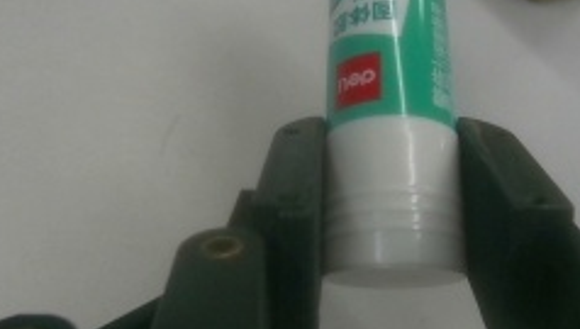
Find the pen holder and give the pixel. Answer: I don't see the pen holder anywhere in the frame.
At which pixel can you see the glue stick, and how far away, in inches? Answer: [391, 15], 3.4 in
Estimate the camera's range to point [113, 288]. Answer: 5.5 in.
